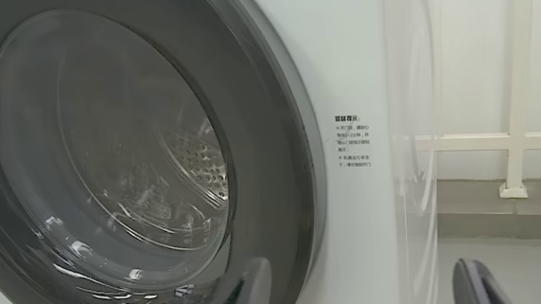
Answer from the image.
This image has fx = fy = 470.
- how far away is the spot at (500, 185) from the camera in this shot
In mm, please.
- 1284 millimetres
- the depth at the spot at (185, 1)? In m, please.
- 0.385 metres
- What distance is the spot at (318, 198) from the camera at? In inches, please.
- 16.1 inches
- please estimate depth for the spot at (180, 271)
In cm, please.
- 57.0 centimetres
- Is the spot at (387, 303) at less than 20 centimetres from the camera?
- Nope
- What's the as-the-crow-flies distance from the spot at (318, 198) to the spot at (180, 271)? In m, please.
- 0.242 metres
